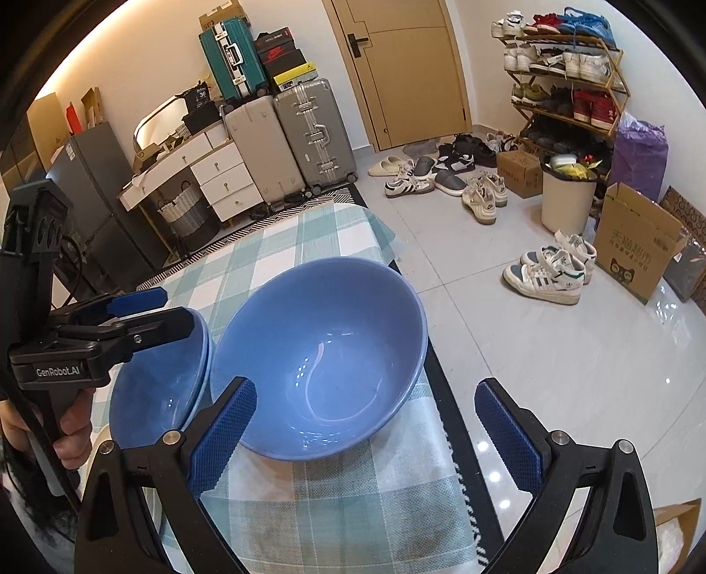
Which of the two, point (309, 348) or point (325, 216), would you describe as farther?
point (325, 216)

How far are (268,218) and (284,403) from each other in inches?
74.59

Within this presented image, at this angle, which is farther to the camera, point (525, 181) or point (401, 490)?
point (525, 181)

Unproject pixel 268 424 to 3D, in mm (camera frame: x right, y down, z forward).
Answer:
(-87, 106, 212)

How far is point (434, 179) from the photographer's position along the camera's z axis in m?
1.502

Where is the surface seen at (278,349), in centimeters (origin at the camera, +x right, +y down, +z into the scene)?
(-9.6, 4.8, 28.1)

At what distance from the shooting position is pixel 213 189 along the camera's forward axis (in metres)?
1.698

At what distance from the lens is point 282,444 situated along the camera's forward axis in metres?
0.188

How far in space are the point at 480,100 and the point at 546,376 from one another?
8.209 feet

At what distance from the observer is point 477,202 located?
1193mm

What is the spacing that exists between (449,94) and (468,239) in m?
2.035

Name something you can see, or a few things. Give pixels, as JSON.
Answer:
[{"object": "shoe rack", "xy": [569, 75]}]

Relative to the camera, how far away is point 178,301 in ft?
1.656

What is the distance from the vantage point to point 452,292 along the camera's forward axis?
0.995 m

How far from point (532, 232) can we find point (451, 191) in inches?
22.06

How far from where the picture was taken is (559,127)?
1.075 meters

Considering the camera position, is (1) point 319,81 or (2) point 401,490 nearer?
(2) point 401,490

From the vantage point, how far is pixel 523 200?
1275 mm
